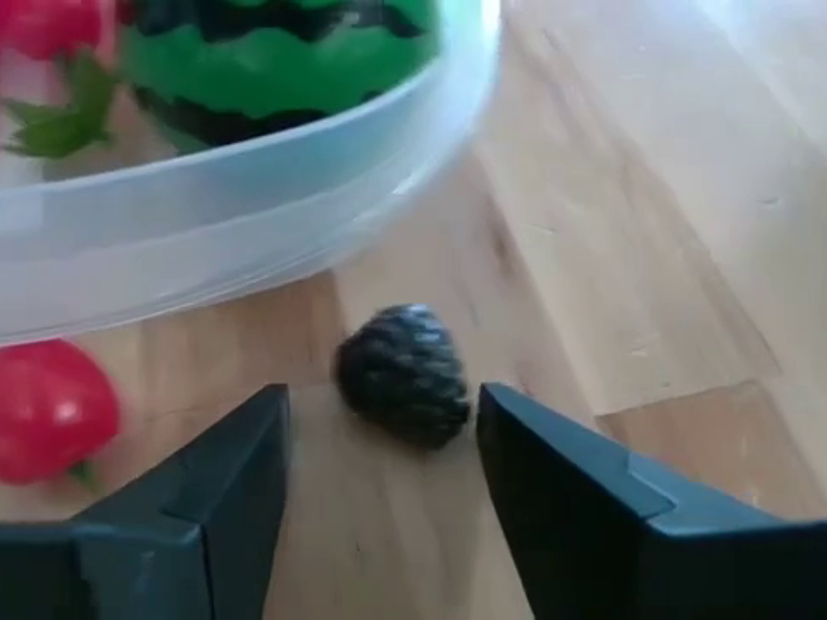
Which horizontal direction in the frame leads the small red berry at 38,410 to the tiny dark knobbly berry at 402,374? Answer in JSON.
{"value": "right"}
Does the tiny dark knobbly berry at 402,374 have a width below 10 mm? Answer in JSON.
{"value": false}
